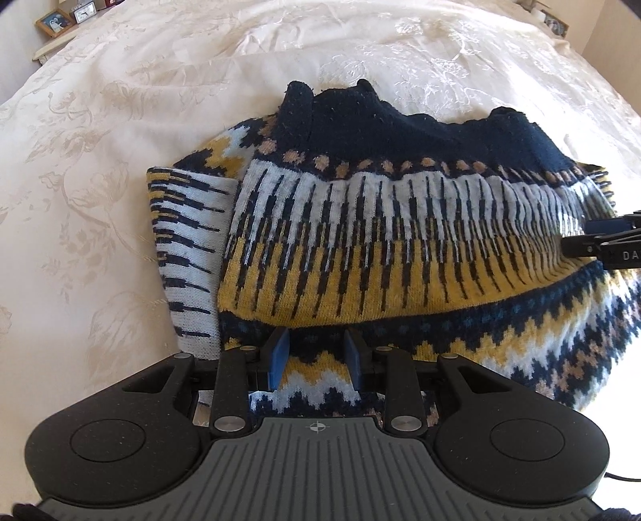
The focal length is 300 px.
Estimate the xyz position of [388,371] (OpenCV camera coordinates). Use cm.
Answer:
(2.2, 3.2, 8.7)

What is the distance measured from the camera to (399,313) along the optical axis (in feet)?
0.487

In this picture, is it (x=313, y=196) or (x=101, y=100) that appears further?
(x=101, y=100)

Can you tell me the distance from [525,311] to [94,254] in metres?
0.274

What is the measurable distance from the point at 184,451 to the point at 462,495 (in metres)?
0.055

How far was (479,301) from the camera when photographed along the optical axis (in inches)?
5.97

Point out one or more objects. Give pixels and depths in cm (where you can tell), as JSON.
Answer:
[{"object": "knitted sweater", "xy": [360, 224], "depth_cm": 16.7}, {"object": "sleeve", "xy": [184, 249], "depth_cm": 15.1}, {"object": "cream floral bedspread", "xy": [119, 160], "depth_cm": 18.2}, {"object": "small clock", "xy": [83, 14]}]

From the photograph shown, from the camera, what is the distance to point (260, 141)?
0.190 metres

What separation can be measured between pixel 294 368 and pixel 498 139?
0.260 meters

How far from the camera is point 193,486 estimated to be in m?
0.041

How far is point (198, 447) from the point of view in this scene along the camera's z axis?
0.168 feet

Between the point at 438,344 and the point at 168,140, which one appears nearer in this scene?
the point at 438,344

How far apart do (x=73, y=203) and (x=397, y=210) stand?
230 mm

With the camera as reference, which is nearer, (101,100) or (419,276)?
(419,276)

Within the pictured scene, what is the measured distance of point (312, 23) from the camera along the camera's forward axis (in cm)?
32.1

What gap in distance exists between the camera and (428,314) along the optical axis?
0.149 meters

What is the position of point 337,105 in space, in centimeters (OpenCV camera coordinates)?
(1.5, -12.1, 19.9)

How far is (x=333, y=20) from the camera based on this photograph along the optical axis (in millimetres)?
336
